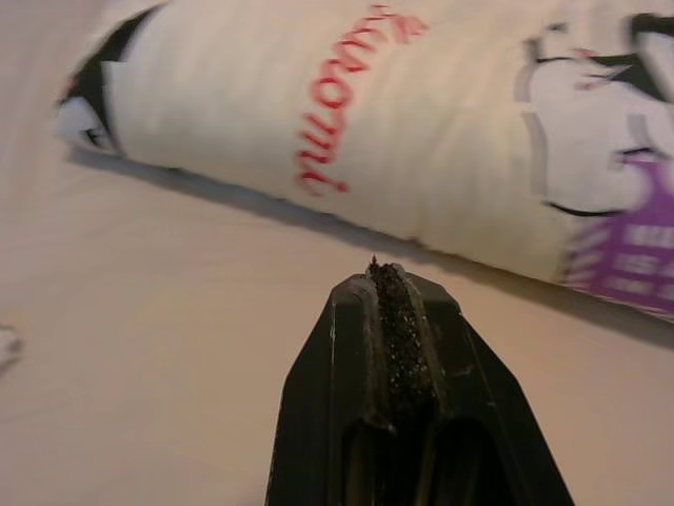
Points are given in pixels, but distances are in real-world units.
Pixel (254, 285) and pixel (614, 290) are 19 cm apart.
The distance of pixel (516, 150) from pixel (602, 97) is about 5 cm.
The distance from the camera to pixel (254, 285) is 25 cm.
